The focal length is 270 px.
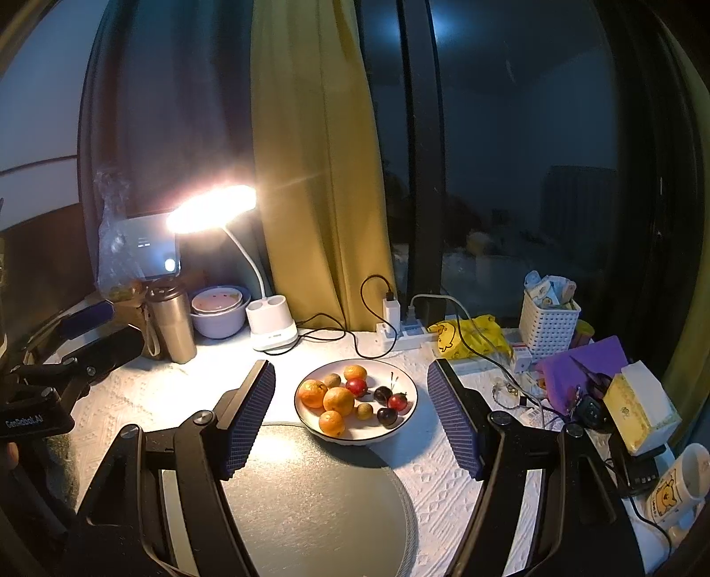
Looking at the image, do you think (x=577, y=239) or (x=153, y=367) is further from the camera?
(x=577, y=239)

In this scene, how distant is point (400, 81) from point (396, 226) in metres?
0.32

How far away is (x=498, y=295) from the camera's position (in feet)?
2.08

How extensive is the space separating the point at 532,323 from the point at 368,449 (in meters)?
0.35

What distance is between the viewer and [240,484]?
0.25 meters

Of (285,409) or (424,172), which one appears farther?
(424,172)

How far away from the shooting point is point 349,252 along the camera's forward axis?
524mm

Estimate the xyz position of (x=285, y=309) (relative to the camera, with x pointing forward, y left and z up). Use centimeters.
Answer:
(57.6, 14.2, -4.2)

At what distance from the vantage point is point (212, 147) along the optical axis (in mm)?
482

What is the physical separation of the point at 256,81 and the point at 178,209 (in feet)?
0.90

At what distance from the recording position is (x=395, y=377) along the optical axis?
424 millimetres

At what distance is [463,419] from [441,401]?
0.074 feet

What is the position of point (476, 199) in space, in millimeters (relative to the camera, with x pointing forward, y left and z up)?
(527, -270, 197)

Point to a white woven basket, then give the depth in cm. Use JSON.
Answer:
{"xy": [548, 326], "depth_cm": 39.0}

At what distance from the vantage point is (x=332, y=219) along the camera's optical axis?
50.1 cm

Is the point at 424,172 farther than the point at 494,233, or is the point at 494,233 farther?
the point at 494,233

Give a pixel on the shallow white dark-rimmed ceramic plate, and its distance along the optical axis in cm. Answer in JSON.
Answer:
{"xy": [406, 411], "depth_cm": 35.3}

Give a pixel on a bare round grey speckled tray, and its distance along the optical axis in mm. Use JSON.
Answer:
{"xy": [311, 511], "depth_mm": 227}

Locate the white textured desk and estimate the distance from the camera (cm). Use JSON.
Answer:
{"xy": [444, 471], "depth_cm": 26.8}

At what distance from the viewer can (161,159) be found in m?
0.48

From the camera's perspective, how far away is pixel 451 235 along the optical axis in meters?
0.56
